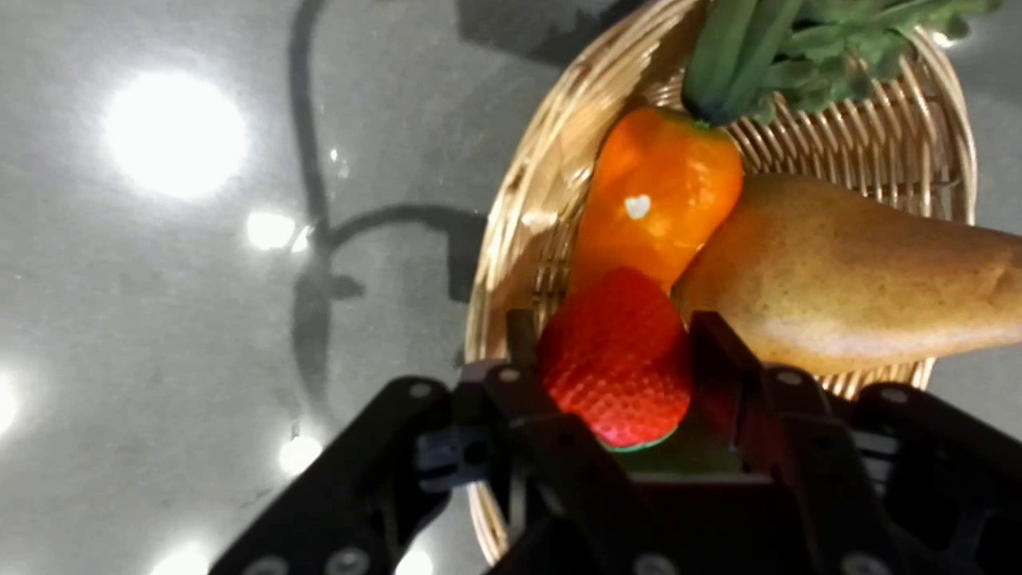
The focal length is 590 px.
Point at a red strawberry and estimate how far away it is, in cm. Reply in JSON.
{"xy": [618, 354], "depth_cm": 14.5}
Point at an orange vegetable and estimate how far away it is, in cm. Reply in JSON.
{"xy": [663, 192], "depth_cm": 16.3}
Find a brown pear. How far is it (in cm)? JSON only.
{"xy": [861, 272], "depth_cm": 15.5}
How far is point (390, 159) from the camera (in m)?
0.20
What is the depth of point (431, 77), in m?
0.19
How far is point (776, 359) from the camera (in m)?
0.17
